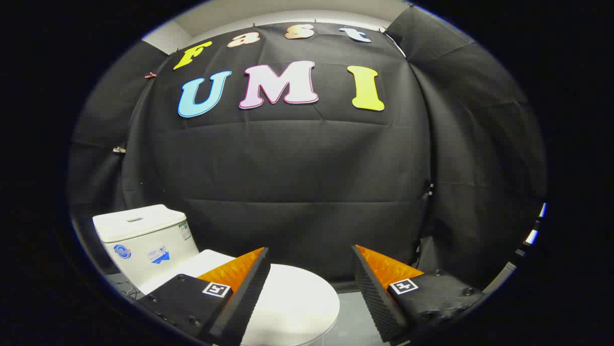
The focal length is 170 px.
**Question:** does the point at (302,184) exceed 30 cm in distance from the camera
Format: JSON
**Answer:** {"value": true}

